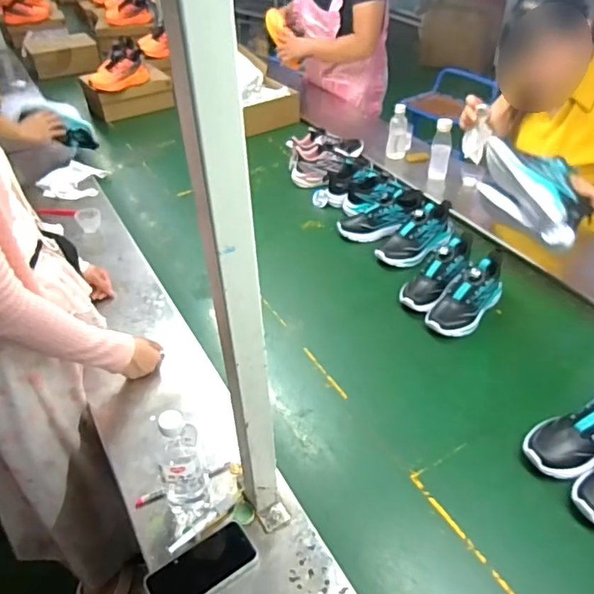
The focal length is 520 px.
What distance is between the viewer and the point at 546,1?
1.10m

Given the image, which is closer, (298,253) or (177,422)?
(177,422)

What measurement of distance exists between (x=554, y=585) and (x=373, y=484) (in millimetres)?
288

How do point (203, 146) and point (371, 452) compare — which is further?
point (371, 452)

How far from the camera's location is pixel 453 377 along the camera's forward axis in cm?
100.1

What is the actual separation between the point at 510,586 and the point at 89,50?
253.7 cm

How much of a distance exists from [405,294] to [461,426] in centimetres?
33.5

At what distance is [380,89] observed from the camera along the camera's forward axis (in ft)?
6.55

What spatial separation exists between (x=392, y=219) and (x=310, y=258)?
9.26 inches

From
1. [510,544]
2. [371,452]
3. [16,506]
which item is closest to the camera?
[510,544]

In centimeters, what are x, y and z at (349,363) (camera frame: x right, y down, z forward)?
(10.7, 13.6, 104.2)

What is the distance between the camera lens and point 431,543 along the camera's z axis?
0.77 metres

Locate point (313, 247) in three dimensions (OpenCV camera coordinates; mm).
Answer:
(44, -129, 1363)

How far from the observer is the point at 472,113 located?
4.305 ft

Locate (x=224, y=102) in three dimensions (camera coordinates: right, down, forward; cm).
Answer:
(-5.4, -14.6, 39.7)

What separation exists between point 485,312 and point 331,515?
58.0cm

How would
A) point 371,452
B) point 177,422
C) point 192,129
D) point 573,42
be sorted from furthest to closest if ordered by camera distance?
point 573,42 → point 371,452 → point 177,422 → point 192,129

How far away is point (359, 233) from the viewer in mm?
1361

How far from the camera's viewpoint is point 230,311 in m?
0.52

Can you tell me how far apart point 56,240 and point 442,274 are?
0.78m

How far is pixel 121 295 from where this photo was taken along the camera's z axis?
46.88 inches

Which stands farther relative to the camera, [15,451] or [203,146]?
[15,451]

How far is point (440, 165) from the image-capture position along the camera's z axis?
1505 millimetres
